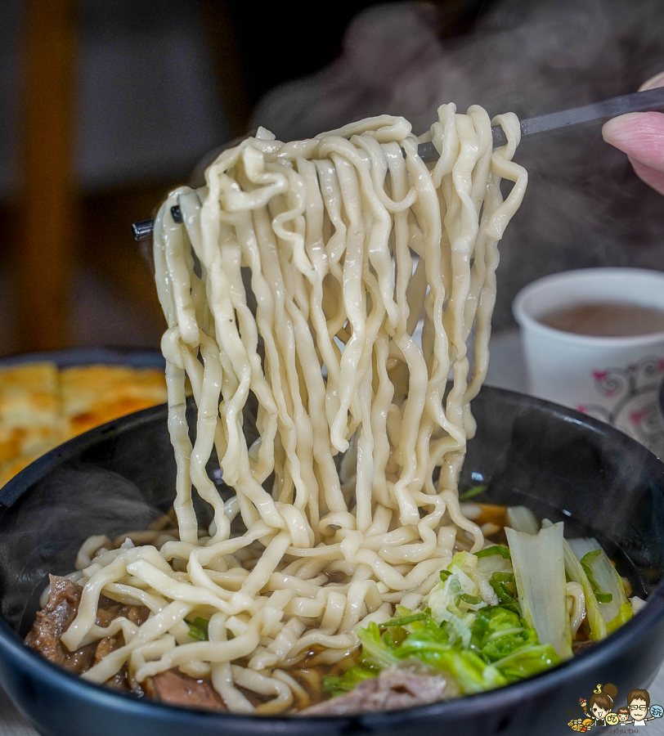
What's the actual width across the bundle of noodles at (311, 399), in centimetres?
8.9 centimetres
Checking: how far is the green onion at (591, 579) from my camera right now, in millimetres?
303 millimetres
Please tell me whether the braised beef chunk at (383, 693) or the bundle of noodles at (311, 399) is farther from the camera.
The bundle of noodles
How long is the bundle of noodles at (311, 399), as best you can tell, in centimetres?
17.1 centimetres
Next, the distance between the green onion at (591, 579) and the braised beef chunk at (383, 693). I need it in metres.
0.082 metres
